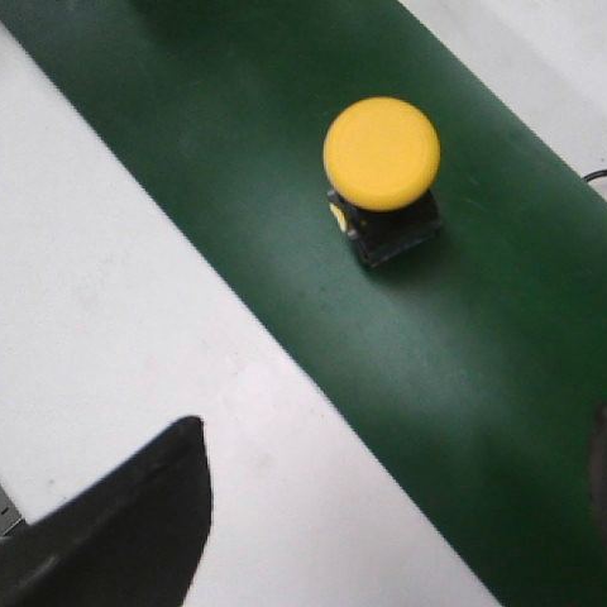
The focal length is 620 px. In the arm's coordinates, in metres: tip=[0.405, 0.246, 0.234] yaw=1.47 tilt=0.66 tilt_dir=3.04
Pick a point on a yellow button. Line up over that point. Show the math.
Yellow button: pixel (381, 146)
Going straight down, the gripper lands at: (409, 471)
Error right in the picture ≈ -0.007 m
Error up in the picture ≈ 0.104 m
Picture right, in the arm's axes = (cos(yaw), sin(yaw)) = (cos(1.47), sin(1.47)) = (0.101, 0.995)
Picture up, in the arm's axes = (-sin(yaw), cos(yaw)) = (-0.995, 0.101)
Move = error right × picture right + error up × picture up = -0.007 × (0.101, 0.995) + 0.104 × (-0.995, 0.101) = (-0.104, 0.004) m
Target = tip + move = (0.405, 0.246) + (-0.104, 0.004) = (0.301, 0.250) m
Distance to move = √((-0.104)² + 0.004²) = 0.104 m
Lined up before moving (within 0.02 m)? 0.104 ≥ 0.02, so no
